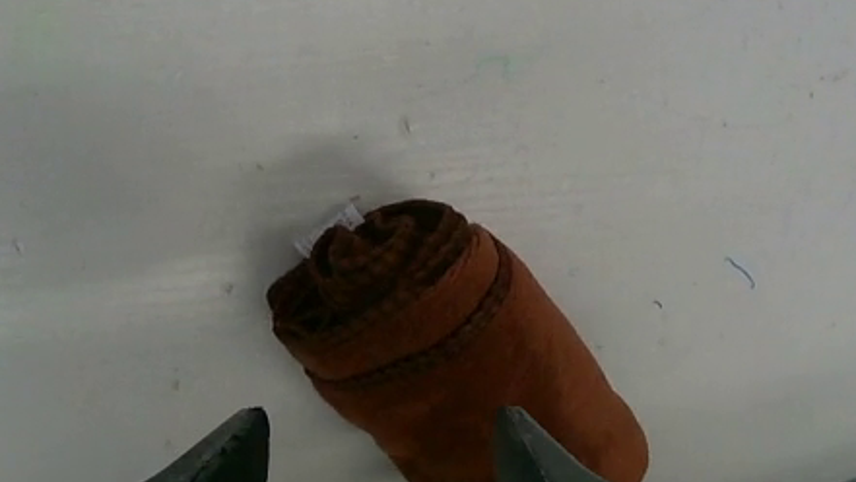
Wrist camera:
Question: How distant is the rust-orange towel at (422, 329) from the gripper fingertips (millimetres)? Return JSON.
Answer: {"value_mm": 59}

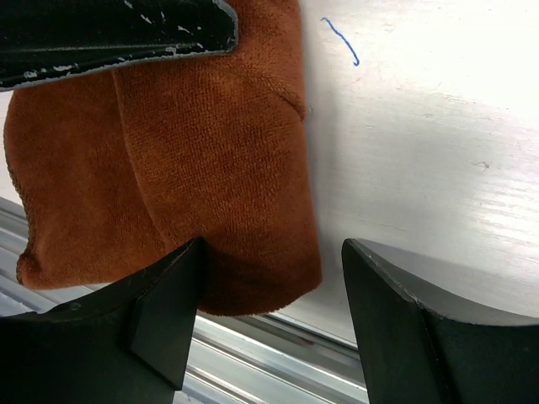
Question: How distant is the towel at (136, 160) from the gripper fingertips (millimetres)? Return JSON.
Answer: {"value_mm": 69}

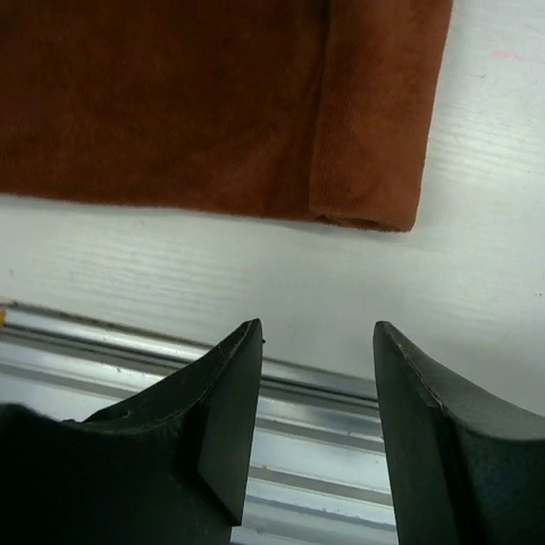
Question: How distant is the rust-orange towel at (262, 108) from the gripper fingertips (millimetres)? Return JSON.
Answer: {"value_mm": 114}

